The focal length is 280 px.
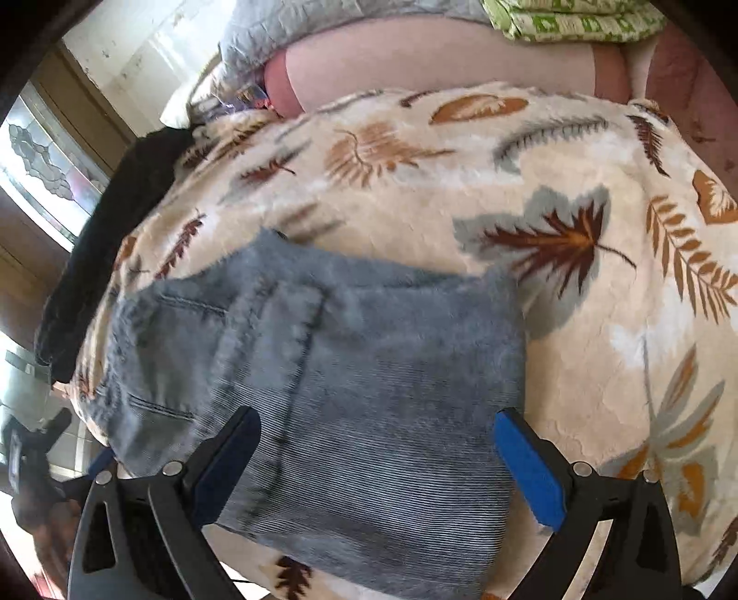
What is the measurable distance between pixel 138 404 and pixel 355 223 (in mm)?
259

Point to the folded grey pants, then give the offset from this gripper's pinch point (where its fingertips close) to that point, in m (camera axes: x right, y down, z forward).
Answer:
(332,383), offset (-0.025, -0.003, 0.029)

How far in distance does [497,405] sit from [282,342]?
133 millimetres

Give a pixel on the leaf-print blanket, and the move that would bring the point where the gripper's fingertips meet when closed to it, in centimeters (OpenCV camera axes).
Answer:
(576, 175), offset (19.1, -17.8, 6.2)

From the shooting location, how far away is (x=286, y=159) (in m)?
0.352

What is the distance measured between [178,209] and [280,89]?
0.362 metres

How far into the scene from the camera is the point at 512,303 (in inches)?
6.02

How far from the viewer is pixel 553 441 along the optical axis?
12.4 cm

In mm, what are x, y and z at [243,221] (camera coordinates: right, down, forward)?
(-159, -124, 301)

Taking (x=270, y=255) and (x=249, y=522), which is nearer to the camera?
(x=249, y=522)

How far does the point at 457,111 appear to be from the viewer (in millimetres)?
296

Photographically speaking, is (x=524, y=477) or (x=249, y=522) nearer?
(x=524, y=477)

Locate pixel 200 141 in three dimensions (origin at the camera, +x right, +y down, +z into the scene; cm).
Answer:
(-46.3, -48.6, 53.2)

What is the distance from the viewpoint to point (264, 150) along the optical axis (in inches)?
15.88

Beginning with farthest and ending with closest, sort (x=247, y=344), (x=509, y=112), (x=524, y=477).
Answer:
(x=509, y=112)
(x=247, y=344)
(x=524, y=477)

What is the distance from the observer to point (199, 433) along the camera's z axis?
15.3 cm

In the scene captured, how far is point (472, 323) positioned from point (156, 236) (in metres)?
0.487

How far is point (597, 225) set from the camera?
0.539 feet

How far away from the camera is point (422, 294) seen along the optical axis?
168mm
